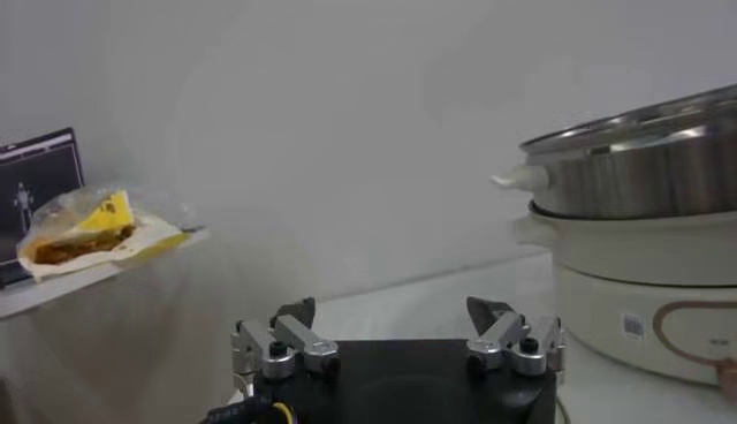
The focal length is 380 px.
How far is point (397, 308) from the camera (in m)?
0.639
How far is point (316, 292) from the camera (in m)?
0.781
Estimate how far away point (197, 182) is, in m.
0.775
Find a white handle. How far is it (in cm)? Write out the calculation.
Pixel: (527, 179)
Edges: (491, 178), (548, 178)
Size in pixels = 548 - 491 = 57 px
Actual size ≈ 5.6 cm
Depth = focal length * actual size / size in pixels = 380 * 5.6 / 57 = 37.3 cm
